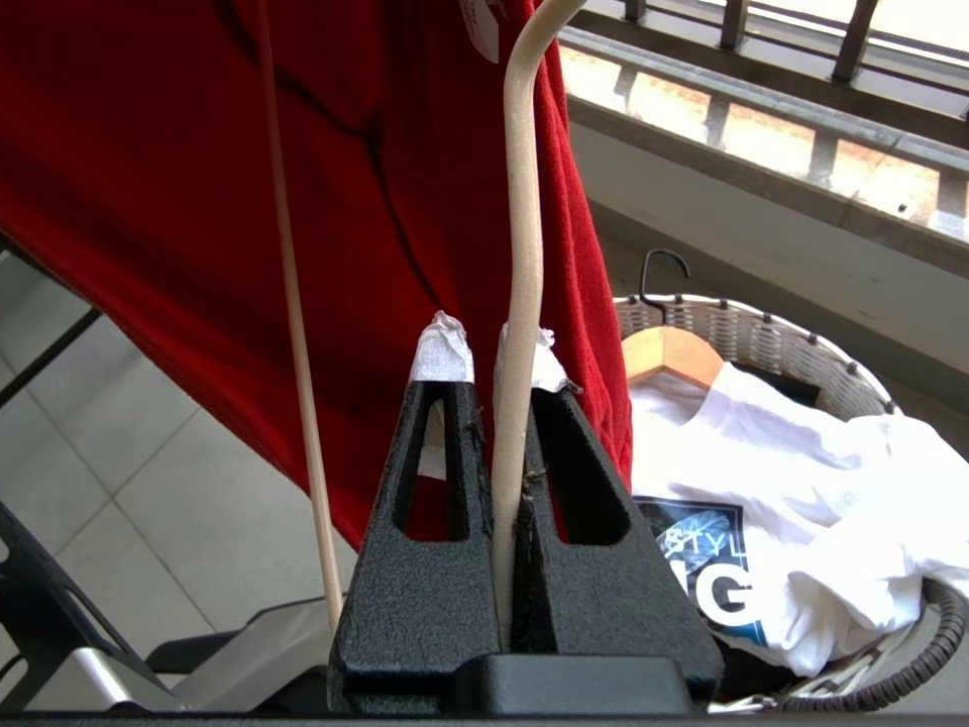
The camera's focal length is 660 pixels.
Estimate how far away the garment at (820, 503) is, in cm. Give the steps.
True size ≈ 18.9 cm
Endpoints: (820, 411), (820, 670)
Size in the image = 670 - 411 = 259 px
Distance = focal length × true size / size in the image = 660 × 18.9 / 259 = 48.2 cm
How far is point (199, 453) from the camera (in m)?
1.096
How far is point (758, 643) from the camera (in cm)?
45.3
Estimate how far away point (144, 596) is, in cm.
100.3
